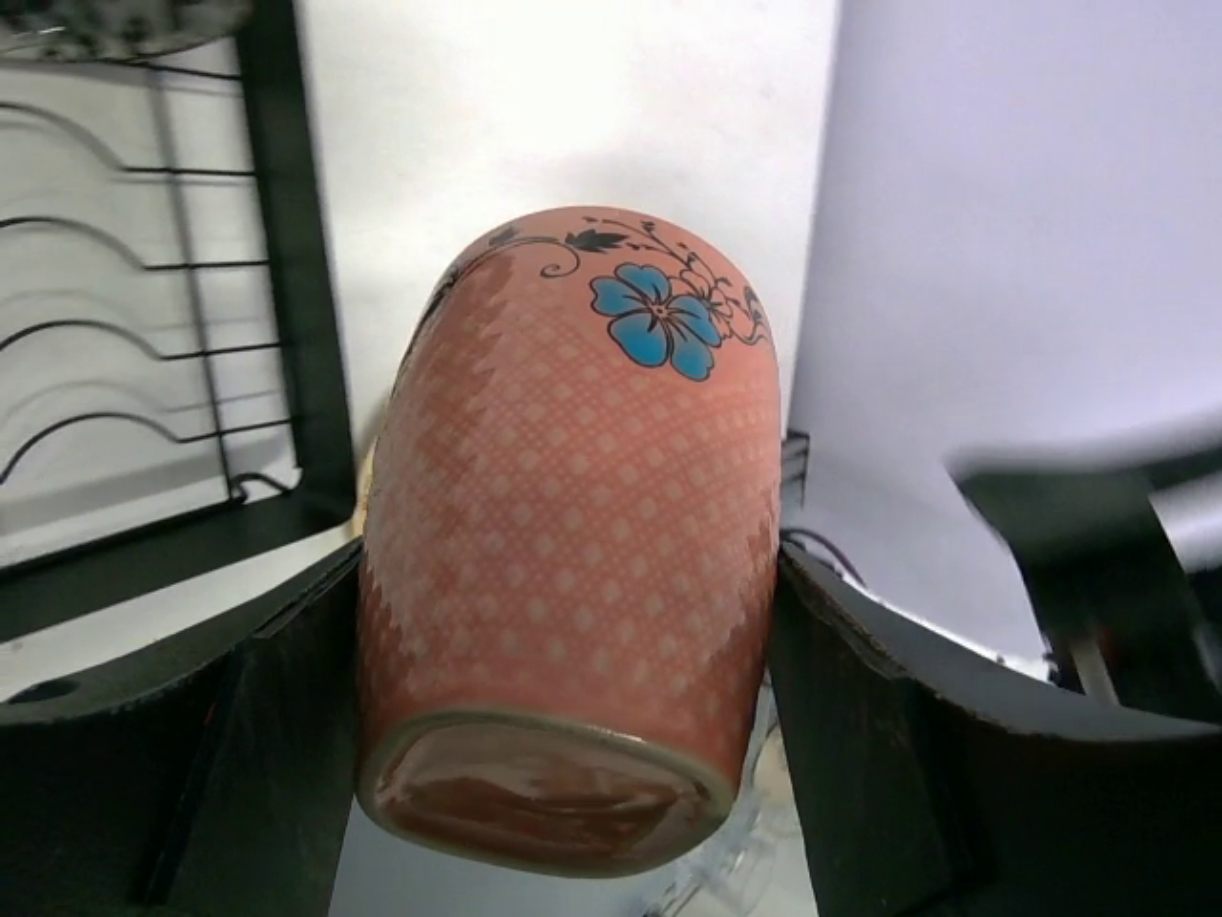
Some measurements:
How far is the mug from me, looking through this camera (cm)? Return JSON.

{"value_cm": 9.7}

how wide would u say the mug is
[cm] Return JSON.

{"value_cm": 6.4}

Looking at this picture, how long is the mug (cm)? Return JSON.

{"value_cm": 11.6}

